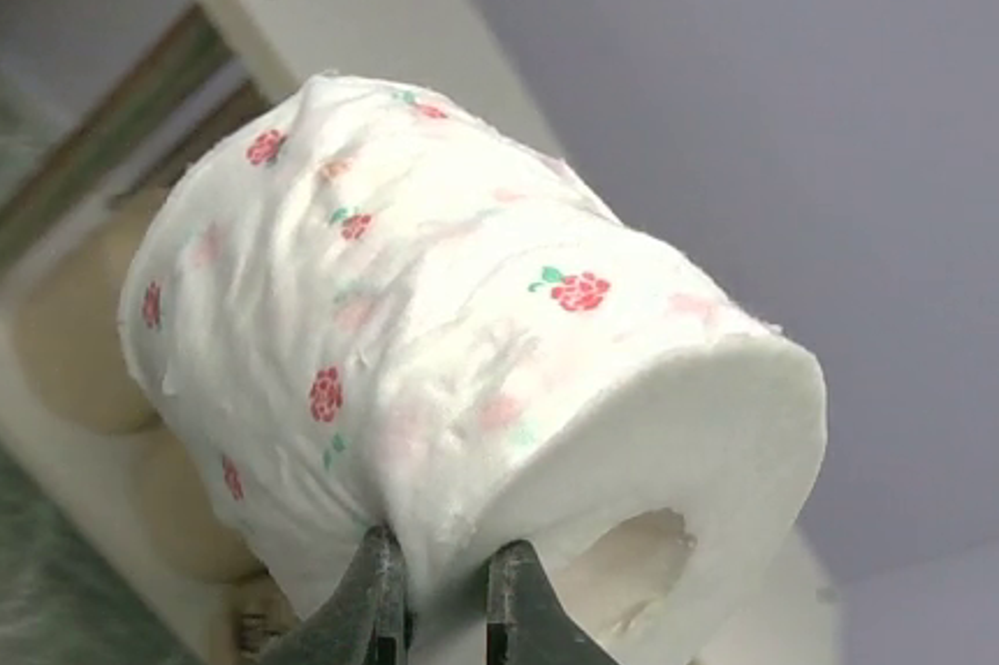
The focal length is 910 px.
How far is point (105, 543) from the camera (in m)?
0.532
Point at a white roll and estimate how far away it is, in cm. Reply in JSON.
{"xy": [392, 318], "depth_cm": 14.0}
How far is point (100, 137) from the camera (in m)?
0.398
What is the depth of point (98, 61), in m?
0.652
